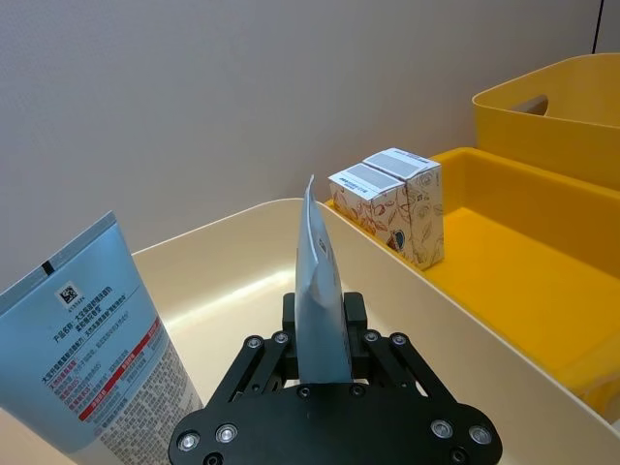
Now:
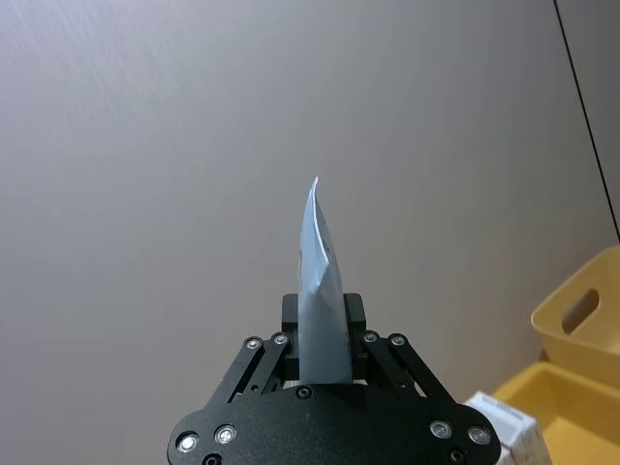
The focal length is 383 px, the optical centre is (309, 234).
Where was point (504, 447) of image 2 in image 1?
[399, 179]
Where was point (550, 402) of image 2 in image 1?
[461, 189]
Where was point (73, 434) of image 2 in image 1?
out of view
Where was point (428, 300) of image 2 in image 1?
[366, 38]
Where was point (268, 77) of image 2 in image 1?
out of view
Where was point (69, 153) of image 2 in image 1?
out of view
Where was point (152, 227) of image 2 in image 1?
out of view
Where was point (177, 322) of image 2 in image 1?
out of view
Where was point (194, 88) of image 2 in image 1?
out of view
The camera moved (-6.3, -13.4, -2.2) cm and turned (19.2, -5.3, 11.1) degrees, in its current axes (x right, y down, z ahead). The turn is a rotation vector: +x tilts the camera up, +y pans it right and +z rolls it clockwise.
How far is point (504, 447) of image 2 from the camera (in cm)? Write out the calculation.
Same point in image 1: (399, 179)
Lens distortion: small
Without the rotation = (399, 179) rotated by (-19.2, 5.3, -11.1) degrees = (437, 288)
Disparity in y = 288 - 447 = -159 px
Pixels from centre = 288 - 234 = 54 px
Depth = (focal length × move down - pixels from centre × move ahead) / disparity = (383 × (-13.4) - 54 × (-2.2)) / (-159) = (-5132.2 - (-118.8)) / (-159) = -5013.4 / (-159) = 31.5 cm
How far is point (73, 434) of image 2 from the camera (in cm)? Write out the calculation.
Same point in image 1: out of view, so can't triangulate
Depth ≈ 28.1 cm
